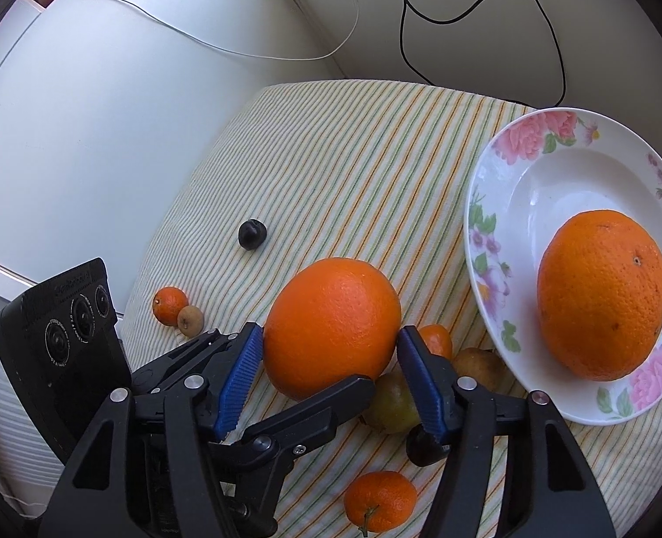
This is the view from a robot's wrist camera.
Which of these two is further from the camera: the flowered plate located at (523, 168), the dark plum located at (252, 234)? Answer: The dark plum, it's more distant.
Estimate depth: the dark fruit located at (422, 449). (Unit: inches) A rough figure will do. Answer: About 4 inches from the camera.
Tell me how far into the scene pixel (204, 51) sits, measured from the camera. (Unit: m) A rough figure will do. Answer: Estimated at 0.26 meters.
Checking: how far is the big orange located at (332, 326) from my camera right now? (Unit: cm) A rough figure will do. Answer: Somewhere near 11 centimeters.
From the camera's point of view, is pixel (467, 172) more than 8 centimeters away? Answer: Yes
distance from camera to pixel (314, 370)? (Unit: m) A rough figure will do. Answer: I'd estimate 0.11 meters.
